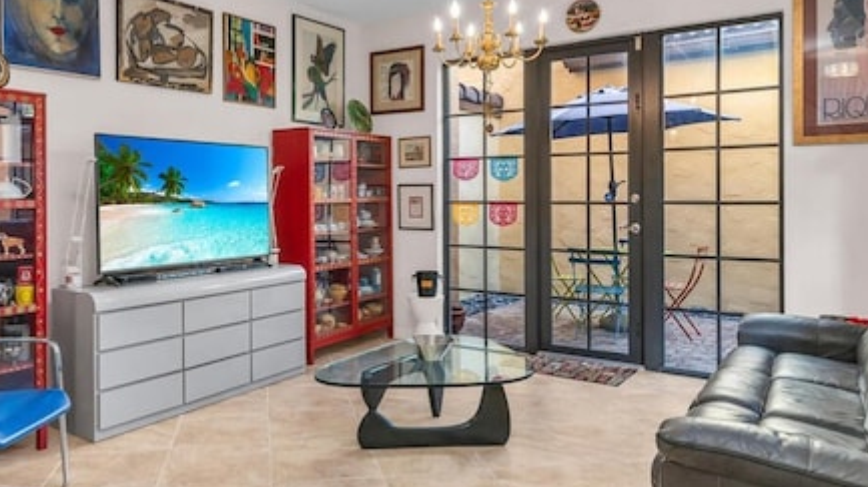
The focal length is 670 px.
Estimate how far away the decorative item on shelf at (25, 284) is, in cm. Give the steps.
Endpoints: (24, 265), (24, 307)
Actual size ≈ 21.1 cm
Apparent size = 307 - 265 = 42 px
Distance = focal length · actual size / apparent size = 670 · 21.1 / 42 = 336.6 cm
